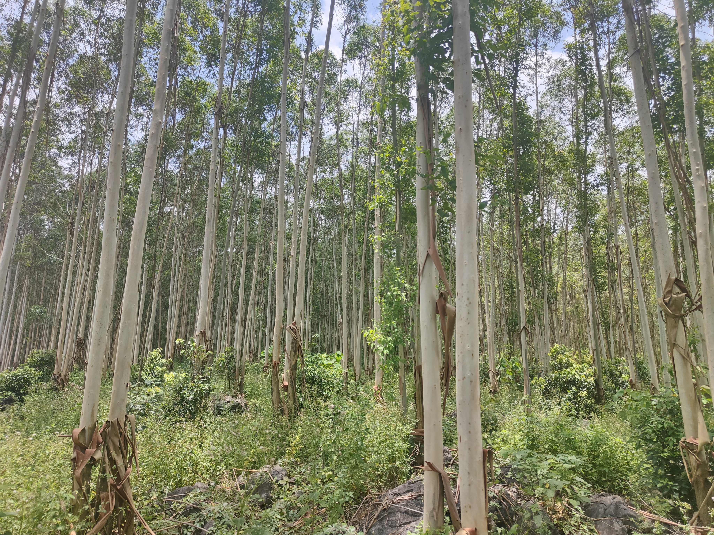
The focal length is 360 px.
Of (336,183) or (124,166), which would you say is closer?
(124,166)

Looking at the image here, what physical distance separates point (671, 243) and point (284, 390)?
15.3m

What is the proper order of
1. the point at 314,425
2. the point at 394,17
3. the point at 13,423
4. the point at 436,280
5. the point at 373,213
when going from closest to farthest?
the point at 436,280 → the point at 394,17 → the point at 314,425 → the point at 13,423 → the point at 373,213

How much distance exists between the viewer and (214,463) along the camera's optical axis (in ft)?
14.8

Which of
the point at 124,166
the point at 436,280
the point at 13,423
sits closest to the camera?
the point at 436,280

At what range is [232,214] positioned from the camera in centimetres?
1160

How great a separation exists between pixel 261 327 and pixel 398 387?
16219 mm

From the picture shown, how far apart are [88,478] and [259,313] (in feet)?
61.7

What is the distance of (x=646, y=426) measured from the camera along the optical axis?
4.10 m

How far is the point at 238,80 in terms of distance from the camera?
12.8 m

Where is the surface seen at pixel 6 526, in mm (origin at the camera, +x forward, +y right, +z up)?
(2648, -2544, -1882)

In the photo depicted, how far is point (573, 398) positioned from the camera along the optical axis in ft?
32.6

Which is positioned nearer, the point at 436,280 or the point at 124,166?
the point at 436,280

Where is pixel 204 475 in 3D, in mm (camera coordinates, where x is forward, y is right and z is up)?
(4367, -1827, -2493)

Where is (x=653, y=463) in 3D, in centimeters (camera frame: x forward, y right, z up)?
(399, 325, -214)

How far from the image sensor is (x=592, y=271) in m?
11.7

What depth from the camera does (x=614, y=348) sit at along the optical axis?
18922 millimetres

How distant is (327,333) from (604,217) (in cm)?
1727

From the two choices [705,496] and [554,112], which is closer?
[705,496]

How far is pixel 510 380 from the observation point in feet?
37.5

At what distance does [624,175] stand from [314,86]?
1281cm

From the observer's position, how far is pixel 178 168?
15727mm

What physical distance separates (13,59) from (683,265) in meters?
21.3
